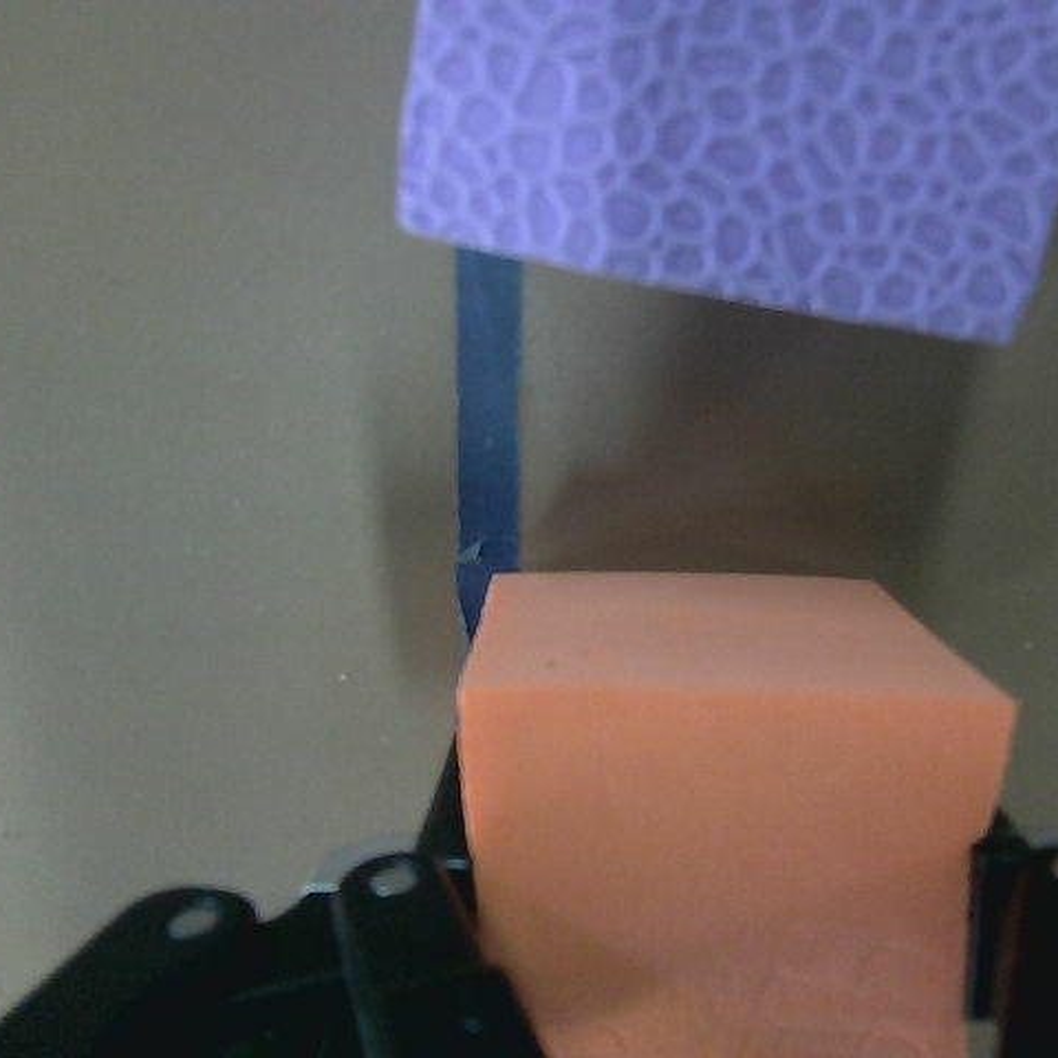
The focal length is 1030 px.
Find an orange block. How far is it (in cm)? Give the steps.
Pixel: (735, 776)
Opposite edges: (466, 815), (990, 815)
Size in the image = 990 - 466 = 524 px
Physical size ≈ 5.7 cm
Distance = focal length · physical size / size in the image = 1030 · 5.7 / 524 = 11.2 cm
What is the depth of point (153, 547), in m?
0.169
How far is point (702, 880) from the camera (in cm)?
11.3
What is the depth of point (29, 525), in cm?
16.8
